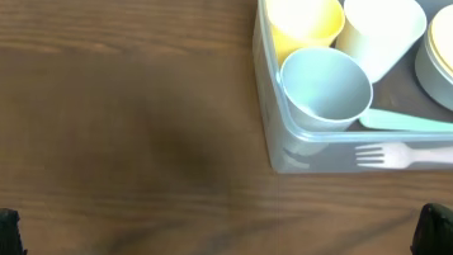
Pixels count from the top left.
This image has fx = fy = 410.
Query: would 60 cm of forward travel leave the gripper short of the spoon @ column 382, row 119
Answer in JSON.
Result: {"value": false}
Query: How far across, left or right, is the yellow cup @ column 303, row 9 from the jaws (centimetres)? A rough figure will do. Answer in JSON. Positive means right.
Result: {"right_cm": 9}
Query: Need the left-right offset of the spoon @ column 382, row 119 wrt the fingertips. Use centimetres. A rough figure will do. Answer in JSON. Count right as positive.
Result: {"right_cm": 17}
